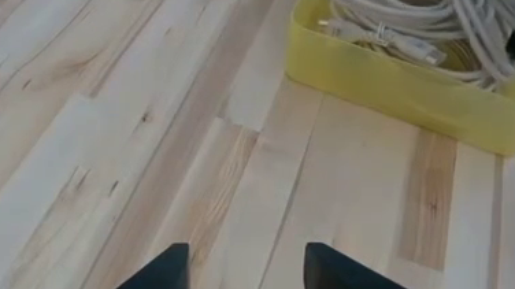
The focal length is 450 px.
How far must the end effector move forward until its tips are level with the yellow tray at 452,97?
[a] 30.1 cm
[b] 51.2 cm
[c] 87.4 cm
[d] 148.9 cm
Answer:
a
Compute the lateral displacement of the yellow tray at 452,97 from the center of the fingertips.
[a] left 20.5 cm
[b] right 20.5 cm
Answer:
b
